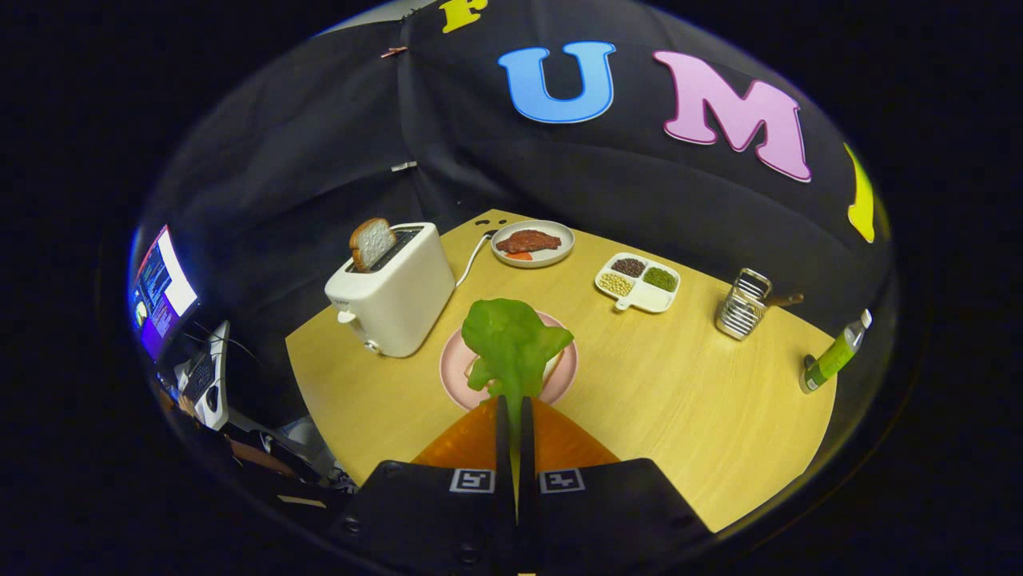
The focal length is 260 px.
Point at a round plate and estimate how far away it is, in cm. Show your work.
Location: (545, 257)
Endpoints: (491, 244), (573, 244)
Size in the image = 573 - 491 = 82 px
Physical size ≈ 20.4 cm
Distance from the camera = focal length * physical size / size in the image = 260 * 20.4 / 82 = 64.7 cm
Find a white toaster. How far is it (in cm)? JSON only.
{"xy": [388, 298], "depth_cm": 35.0}
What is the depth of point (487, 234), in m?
0.721
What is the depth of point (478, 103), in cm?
58.0
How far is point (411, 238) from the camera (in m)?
0.405
